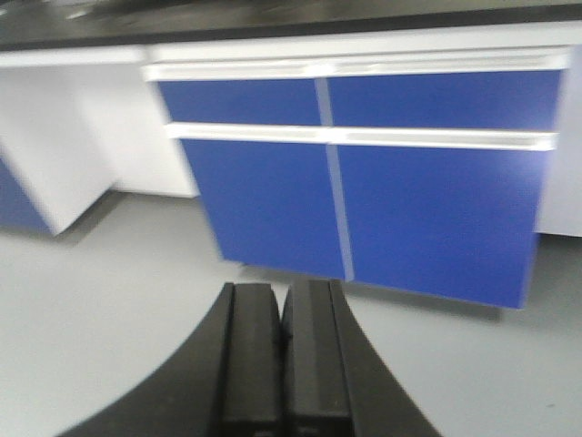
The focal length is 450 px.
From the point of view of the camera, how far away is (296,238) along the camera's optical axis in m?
1.116

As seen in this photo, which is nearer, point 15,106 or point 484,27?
point 484,27

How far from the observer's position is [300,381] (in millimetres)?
81

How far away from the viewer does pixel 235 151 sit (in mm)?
996

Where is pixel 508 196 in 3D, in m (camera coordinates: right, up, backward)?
(0.413, 0.004, -0.816)

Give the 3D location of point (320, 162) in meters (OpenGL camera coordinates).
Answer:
(0.084, 0.074, -0.928)

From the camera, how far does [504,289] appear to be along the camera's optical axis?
96.5 centimetres

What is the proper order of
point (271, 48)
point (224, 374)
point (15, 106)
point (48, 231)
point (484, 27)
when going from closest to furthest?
point (224, 374), point (484, 27), point (271, 48), point (15, 106), point (48, 231)

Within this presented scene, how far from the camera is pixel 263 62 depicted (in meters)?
0.836

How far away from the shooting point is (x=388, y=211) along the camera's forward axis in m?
0.944

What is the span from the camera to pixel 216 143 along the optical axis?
3.282ft

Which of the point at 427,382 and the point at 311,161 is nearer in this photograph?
the point at 311,161

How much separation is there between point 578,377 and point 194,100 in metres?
1.002

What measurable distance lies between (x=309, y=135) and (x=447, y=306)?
1.979ft

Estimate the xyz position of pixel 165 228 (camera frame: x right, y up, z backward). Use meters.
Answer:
(-0.414, -0.111, -1.617)

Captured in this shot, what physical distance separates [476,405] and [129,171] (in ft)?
4.568

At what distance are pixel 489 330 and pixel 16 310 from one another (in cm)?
137.5

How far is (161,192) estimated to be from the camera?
69.61 inches

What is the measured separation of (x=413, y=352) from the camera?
1.066 meters

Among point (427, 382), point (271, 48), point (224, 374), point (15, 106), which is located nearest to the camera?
point (224, 374)

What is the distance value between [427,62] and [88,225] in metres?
1.435

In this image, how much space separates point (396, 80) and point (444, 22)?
12.2 centimetres

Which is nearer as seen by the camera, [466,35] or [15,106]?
[466,35]
